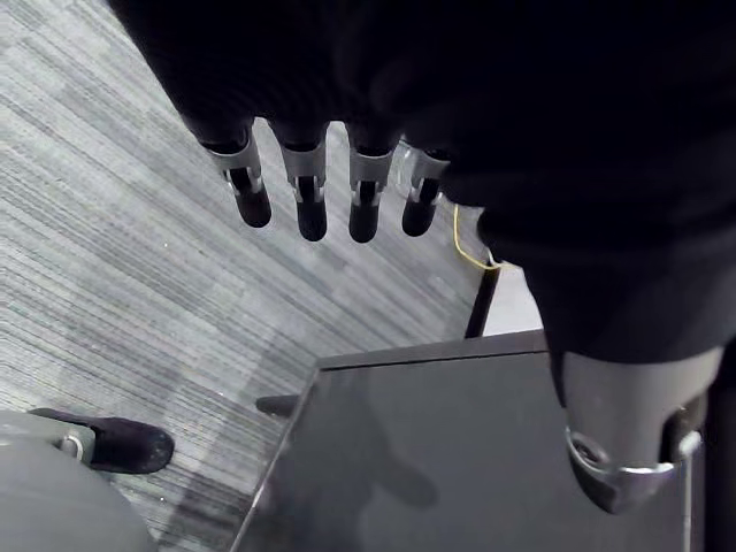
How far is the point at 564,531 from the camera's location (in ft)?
0.492

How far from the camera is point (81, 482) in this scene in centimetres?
19.7

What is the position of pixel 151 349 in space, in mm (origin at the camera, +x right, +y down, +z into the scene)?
(-346, 96, 532)

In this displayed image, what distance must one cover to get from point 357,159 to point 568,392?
0.109 metres

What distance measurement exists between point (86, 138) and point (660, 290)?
2.345 ft

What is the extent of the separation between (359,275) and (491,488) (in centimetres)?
60.8

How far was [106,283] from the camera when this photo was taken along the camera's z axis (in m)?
0.513

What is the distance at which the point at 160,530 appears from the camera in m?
0.504

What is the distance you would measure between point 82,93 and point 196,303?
0.362m

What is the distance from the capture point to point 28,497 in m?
0.162

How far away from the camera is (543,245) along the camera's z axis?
54 mm

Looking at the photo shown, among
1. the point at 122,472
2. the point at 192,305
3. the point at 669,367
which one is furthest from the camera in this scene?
the point at 192,305

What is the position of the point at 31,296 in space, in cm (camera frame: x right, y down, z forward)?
(-46.5, 1.4, 46.4)

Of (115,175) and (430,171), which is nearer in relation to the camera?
(430,171)

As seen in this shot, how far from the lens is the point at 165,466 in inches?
19.99

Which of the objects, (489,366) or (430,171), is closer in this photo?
(430,171)

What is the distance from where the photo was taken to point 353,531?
247 mm

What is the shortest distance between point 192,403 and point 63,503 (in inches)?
16.20

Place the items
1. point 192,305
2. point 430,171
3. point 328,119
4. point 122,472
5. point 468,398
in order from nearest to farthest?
point 328,119, point 430,171, point 468,398, point 122,472, point 192,305

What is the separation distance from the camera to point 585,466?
7.4cm

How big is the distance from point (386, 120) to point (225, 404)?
61.1cm

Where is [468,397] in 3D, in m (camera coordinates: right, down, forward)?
(0.062, 0.076, 0.236)
